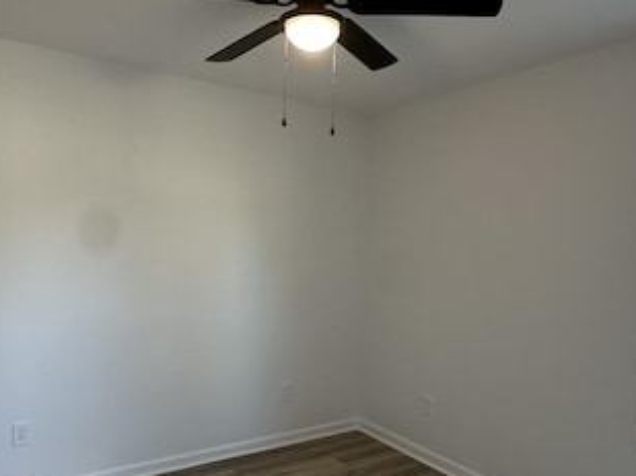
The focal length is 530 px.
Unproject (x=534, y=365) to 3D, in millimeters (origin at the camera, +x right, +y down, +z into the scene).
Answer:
(1180, 701, 2735)

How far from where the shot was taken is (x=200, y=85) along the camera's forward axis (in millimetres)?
3354

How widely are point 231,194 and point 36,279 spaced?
122 cm

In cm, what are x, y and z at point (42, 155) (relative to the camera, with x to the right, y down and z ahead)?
(-144, -42, 291)

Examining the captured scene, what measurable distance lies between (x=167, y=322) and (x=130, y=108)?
1.27m

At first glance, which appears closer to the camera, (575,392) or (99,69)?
(575,392)

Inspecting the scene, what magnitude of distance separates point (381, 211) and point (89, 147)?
77.2 inches

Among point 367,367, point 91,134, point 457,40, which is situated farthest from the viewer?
point 367,367

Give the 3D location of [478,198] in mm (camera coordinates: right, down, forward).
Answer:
(974, -220, 3121)

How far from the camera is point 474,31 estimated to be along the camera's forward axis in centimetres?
241

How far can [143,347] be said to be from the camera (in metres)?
3.16

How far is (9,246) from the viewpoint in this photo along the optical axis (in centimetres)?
281

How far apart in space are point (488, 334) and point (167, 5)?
92.6 inches

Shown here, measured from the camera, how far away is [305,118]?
3761 millimetres

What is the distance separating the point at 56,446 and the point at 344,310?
204cm

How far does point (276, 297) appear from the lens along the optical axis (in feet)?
12.0

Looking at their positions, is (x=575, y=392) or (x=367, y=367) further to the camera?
(x=367, y=367)

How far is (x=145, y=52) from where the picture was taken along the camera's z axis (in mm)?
2922

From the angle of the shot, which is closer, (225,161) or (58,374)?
(58,374)

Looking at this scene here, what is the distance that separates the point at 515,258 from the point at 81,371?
2506mm

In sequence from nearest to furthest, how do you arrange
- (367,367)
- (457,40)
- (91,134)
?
(457,40) < (91,134) < (367,367)

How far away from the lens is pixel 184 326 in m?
3.30

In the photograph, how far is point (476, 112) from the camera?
3140 millimetres
